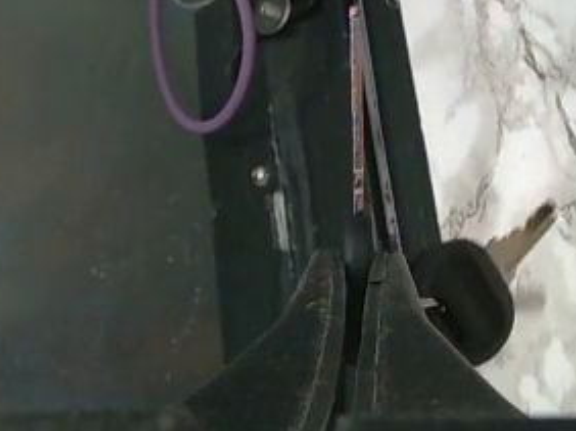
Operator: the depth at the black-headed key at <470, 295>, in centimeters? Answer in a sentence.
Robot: I'd estimate 17.0cm.
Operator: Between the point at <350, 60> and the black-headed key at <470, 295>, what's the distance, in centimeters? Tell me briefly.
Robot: Approximately 29.3cm.
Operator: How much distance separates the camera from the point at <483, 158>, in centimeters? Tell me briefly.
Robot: 37.7cm, roughly.
